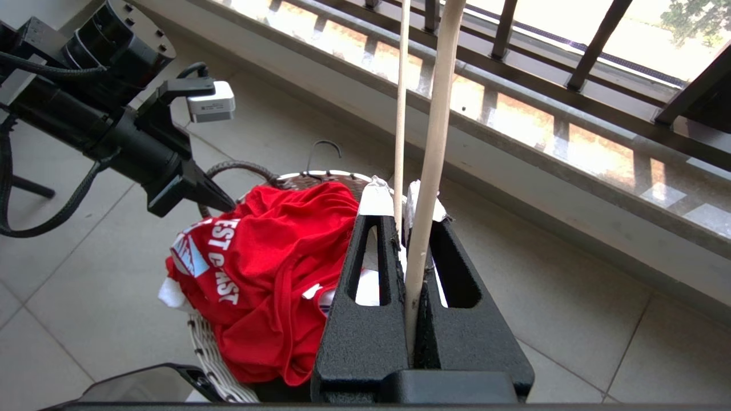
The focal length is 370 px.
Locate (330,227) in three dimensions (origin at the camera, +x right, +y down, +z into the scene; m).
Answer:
(-0.049, 0.031, 0.492)

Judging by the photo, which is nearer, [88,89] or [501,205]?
[88,89]

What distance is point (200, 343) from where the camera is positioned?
0.498m

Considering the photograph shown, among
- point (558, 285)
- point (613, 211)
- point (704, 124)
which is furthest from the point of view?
point (558, 285)

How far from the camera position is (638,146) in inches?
21.53

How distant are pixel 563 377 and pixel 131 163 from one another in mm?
775

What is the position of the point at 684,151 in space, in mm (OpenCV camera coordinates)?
(431, -71, 506)

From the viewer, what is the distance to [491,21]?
60.6 centimetres

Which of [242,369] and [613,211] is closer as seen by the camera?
[242,369]

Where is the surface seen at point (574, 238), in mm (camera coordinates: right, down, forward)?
(419, 71, 755)

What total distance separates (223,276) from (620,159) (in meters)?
0.573

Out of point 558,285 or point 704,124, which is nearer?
point 704,124

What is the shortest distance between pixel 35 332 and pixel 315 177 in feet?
2.847

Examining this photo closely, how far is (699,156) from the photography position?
19.61 inches

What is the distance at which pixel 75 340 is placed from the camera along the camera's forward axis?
2.834 feet

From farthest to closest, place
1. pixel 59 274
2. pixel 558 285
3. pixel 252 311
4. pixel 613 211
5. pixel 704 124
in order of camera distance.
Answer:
pixel 59 274
pixel 558 285
pixel 613 211
pixel 704 124
pixel 252 311

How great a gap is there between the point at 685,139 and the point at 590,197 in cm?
14.2

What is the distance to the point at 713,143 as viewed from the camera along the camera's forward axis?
0.484 meters

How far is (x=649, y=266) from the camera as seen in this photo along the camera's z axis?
670 millimetres

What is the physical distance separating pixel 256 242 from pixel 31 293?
882 mm

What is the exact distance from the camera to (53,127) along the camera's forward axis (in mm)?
277

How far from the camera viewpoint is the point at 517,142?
1.927 ft

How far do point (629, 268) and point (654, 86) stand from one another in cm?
36.1
